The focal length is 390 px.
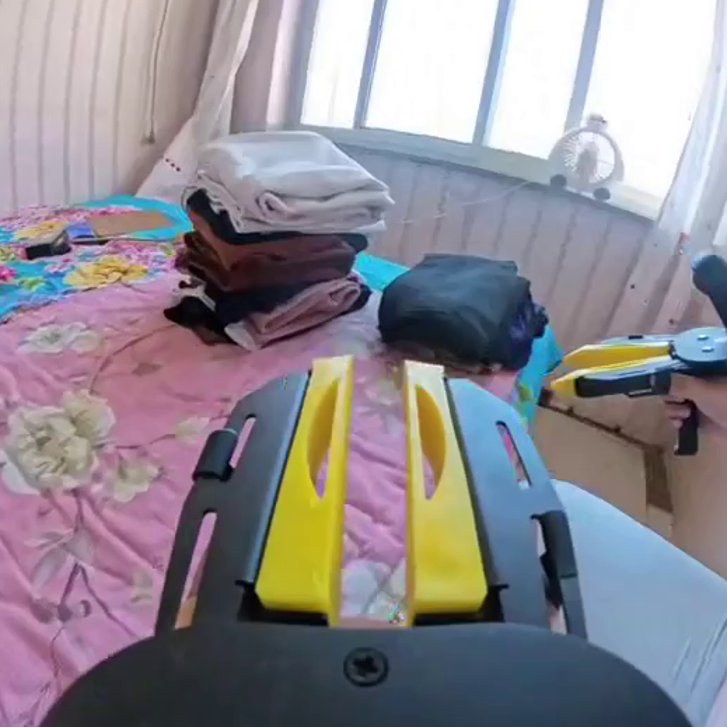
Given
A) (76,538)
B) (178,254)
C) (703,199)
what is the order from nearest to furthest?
(76,538)
(178,254)
(703,199)

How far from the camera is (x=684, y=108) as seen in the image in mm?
1130

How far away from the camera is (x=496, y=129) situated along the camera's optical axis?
1.663 metres

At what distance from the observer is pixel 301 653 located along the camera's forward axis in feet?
0.158

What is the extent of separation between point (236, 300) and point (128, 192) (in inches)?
75.02

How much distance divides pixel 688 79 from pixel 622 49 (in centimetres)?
32.6

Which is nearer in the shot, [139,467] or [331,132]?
[139,467]

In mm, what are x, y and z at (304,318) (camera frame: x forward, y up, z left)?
(799, 91, 121)

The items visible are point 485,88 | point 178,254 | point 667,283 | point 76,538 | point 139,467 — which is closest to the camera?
point 76,538

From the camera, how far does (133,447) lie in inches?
18.71

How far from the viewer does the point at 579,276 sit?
159.3cm

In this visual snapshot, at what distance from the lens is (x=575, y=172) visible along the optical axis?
1422mm

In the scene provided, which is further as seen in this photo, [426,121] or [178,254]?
[426,121]

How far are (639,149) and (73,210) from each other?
264.5 cm

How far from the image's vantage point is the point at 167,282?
0.945 meters

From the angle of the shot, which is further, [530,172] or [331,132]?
[331,132]

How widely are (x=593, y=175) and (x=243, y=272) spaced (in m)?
1.521

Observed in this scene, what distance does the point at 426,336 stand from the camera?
76.4cm

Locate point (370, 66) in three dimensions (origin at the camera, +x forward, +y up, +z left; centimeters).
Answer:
(182.3, 164.6, -2.0)

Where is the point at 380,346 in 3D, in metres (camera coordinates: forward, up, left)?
(0.799, 0.034, -0.034)

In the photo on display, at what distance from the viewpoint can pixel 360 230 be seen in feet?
2.768

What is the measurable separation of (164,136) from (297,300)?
6.724ft

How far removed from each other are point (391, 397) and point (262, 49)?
230.9 centimetres
